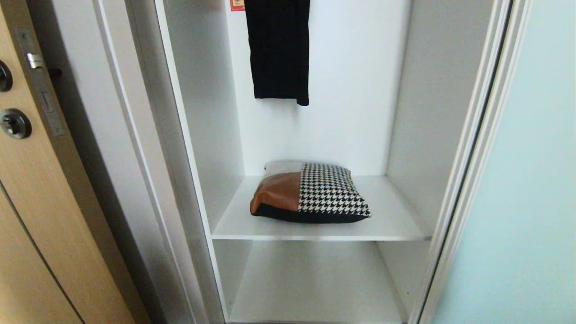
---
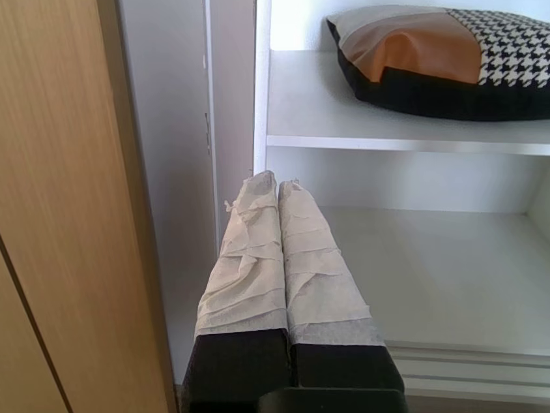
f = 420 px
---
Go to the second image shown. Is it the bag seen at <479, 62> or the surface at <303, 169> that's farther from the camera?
the surface at <303, 169>
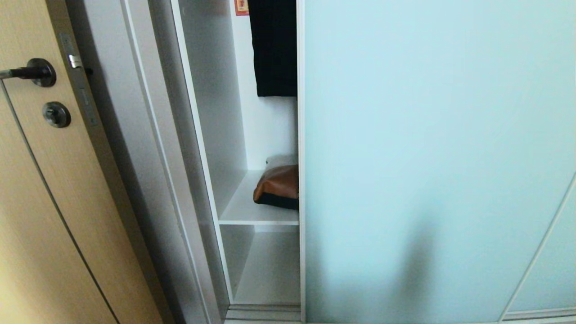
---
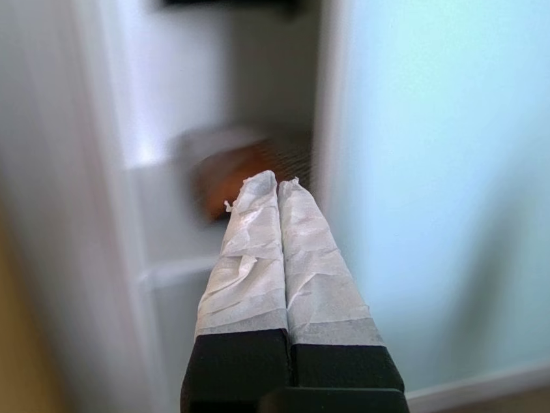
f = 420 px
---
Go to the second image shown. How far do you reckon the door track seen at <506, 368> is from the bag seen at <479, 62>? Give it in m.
approx. 0.599 m
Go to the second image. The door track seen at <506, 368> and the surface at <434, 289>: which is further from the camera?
the surface at <434, 289>
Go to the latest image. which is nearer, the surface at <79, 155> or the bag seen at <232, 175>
the surface at <79, 155>
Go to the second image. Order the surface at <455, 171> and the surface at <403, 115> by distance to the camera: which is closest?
the surface at <403, 115>
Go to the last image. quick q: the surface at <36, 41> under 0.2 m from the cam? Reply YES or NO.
NO
